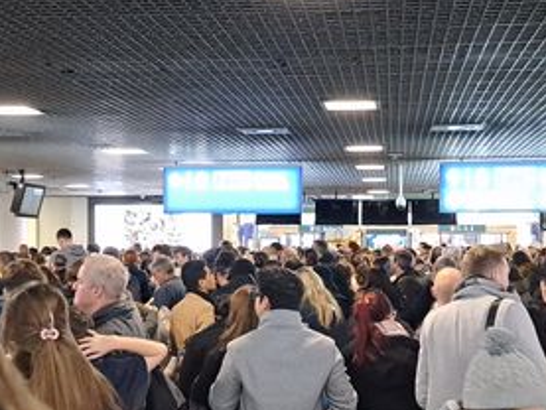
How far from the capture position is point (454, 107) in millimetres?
11412

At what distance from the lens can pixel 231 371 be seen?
451 cm

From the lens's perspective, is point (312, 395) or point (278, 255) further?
point (278, 255)

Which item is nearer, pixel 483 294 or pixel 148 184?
pixel 483 294

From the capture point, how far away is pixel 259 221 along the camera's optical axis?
27.3 meters

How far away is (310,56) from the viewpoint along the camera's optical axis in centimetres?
841

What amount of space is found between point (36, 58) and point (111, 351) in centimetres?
469

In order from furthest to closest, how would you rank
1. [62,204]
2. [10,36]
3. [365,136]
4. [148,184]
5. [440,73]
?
[62,204] → [148,184] → [365,136] → [440,73] → [10,36]

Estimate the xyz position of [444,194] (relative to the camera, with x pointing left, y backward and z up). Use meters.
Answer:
(-2.36, -14.98, 0.14)

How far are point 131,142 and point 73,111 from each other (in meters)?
3.33

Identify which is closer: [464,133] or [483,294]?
[483,294]

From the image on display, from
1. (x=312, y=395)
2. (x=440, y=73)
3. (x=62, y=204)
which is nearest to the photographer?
(x=312, y=395)

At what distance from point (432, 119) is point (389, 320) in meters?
7.22

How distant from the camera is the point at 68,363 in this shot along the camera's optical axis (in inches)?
129

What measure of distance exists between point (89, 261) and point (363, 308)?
54.9 inches

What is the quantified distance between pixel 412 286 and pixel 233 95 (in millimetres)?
2833

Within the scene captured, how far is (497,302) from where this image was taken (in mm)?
4966

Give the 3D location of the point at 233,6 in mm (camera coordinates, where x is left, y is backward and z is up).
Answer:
(239, -6651, 1197)

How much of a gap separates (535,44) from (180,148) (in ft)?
28.1

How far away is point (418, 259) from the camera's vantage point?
16.6 meters

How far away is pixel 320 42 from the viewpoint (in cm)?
785

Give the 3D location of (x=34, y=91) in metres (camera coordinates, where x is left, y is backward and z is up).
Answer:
(2.25, -10.32, 1.07)

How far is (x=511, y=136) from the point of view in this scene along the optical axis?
46.9ft
